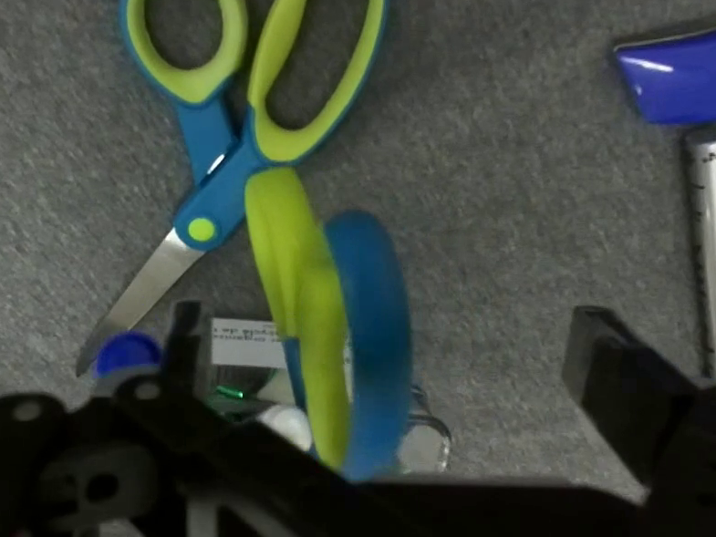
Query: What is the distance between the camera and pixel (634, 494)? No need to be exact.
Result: Pixel (634, 494) appears at a camera distance of 0.37 m.
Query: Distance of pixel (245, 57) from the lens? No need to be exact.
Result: From the lens, pixel (245, 57) is about 0.22 m away.
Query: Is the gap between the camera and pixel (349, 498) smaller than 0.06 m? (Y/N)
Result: N
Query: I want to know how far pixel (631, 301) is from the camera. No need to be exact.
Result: Measured from the camera, pixel (631, 301) is 0.30 m away.
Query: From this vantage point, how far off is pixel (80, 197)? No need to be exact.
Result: Relative to the camera, pixel (80, 197) sits at a depth of 0.25 m.
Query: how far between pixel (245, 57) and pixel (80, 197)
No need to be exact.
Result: Measured point to point, pixel (245, 57) and pixel (80, 197) are 0.08 m apart.
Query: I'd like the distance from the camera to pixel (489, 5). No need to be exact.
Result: Seen from the camera, pixel (489, 5) lies at a depth of 0.23 m.
